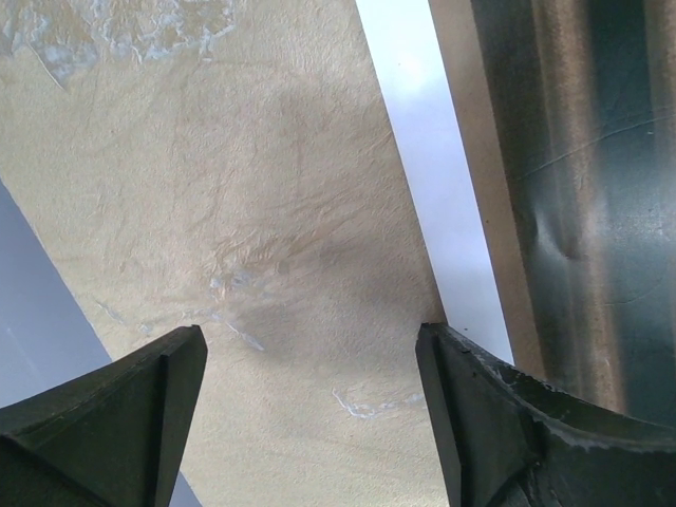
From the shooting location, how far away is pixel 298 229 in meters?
0.150

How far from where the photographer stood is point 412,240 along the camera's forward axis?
0.140 m

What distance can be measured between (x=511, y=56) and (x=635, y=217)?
0.053m

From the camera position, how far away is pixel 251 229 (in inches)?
6.10

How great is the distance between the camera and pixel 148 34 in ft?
0.449

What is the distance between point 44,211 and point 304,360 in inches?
4.68

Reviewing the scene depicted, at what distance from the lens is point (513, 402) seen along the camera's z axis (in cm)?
8.1

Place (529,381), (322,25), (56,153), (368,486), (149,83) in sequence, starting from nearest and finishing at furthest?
(529,381) < (322,25) < (149,83) < (56,153) < (368,486)

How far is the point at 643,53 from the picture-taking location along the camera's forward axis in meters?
0.105

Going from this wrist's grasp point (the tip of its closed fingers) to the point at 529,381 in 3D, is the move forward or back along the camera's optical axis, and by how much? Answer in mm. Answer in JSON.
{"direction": "back", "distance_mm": 55}

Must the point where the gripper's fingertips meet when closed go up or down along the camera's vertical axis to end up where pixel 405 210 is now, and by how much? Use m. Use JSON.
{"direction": "up", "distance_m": 0.039}

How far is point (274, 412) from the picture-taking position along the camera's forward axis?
0.188 metres

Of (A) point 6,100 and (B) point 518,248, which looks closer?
(B) point 518,248

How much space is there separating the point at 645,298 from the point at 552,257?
0.091ft

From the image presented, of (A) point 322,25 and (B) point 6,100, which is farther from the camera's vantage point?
(B) point 6,100

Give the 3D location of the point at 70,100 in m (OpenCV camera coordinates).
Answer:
(-0.092, -0.052, 0.154)

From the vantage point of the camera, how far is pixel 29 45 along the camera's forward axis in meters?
0.150

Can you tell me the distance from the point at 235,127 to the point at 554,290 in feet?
0.356

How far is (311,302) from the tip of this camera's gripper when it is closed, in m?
0.016

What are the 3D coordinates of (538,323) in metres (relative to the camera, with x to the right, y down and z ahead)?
(0.062, 0.022, 0.139)

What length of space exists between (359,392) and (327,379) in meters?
0.013

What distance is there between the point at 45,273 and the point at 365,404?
14.7 centimetres

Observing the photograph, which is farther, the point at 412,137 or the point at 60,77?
the point at 60,77

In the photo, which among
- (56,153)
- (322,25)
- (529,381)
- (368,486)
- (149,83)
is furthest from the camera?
(368,486)

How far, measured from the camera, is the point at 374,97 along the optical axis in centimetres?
12.6

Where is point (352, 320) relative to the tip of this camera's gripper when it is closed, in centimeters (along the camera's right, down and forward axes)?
(1.3, -0.3, 1.1)

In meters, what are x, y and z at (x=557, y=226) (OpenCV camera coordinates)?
(0.061, -0.007, 0.126)
